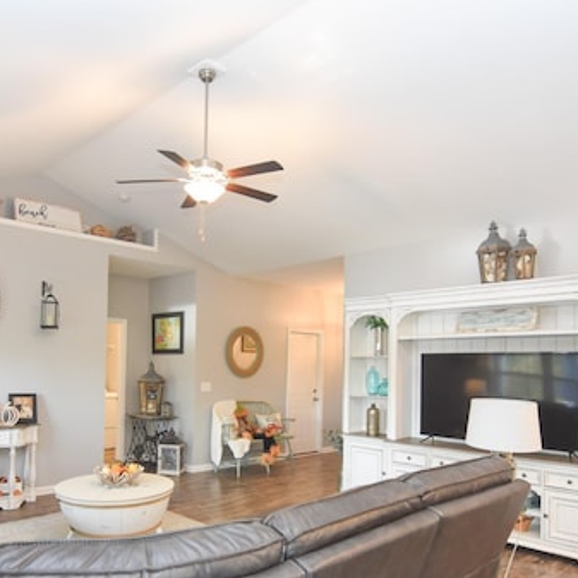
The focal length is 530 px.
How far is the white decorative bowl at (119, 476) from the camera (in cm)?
374.3
